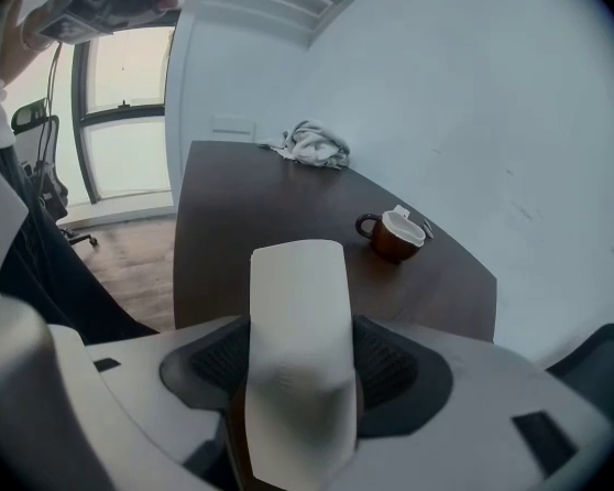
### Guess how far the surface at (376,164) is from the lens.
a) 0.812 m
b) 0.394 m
a

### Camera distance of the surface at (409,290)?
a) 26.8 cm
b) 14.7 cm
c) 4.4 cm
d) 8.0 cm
a

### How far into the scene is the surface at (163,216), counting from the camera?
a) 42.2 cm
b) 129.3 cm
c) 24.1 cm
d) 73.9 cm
b

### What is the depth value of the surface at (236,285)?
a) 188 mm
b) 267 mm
a

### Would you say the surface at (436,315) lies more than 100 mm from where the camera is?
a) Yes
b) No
a

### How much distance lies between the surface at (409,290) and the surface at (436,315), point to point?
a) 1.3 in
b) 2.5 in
b

